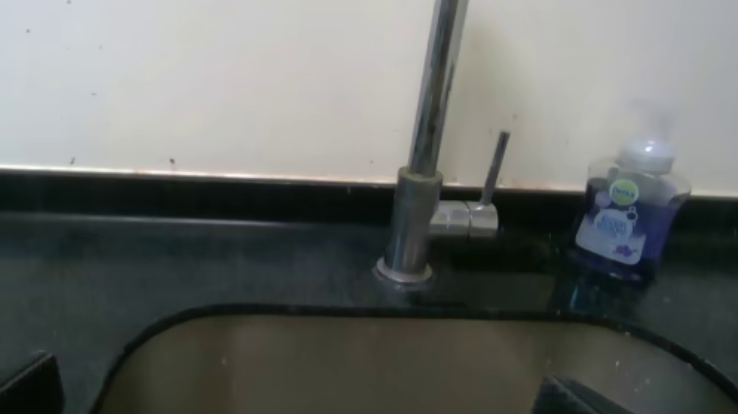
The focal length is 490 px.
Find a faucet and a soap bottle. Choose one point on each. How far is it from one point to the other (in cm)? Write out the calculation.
Faucet: pixel (425, 215), depth: about 33.2 cm
Soap bottle: pixel (636, 195), depth: about 34.2 cm
Gap in the image plane: about 15.5 cm
Depth gap = 34.2 - 33.2 = 1.0 cm
Straight-line distance = sqrt(gap in the image plane^2 + depth gap^2) = sqrt(15.5^2 + 1.0^2) = 15.5 cm
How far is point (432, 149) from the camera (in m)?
0.323
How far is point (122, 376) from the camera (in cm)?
27.3
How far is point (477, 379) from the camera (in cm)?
29.2
